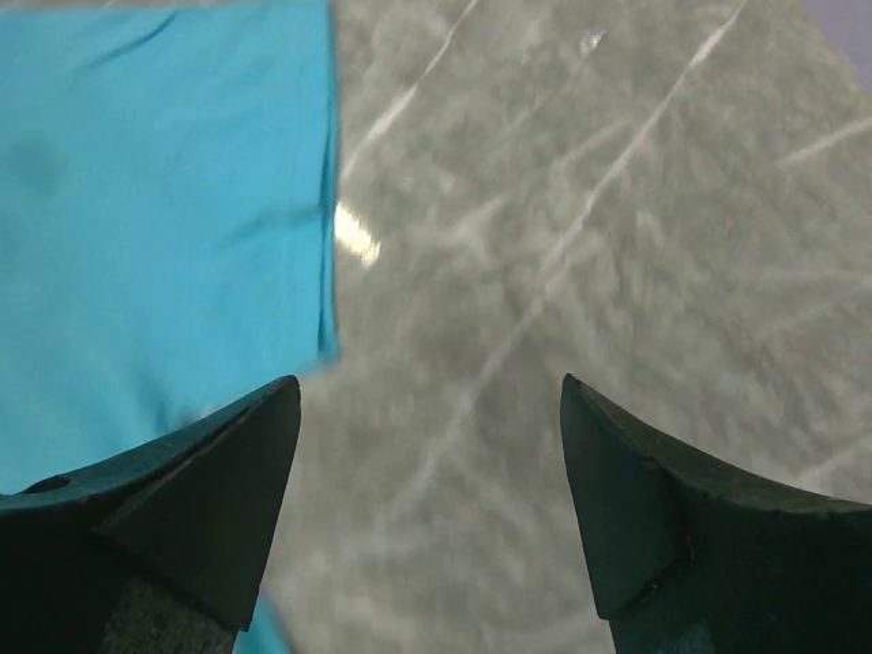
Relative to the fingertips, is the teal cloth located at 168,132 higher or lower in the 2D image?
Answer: higher
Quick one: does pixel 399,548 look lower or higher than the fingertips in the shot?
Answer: lower
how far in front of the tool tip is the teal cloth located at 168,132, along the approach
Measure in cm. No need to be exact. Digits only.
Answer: 13
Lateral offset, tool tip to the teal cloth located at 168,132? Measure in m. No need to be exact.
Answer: 0.12 left
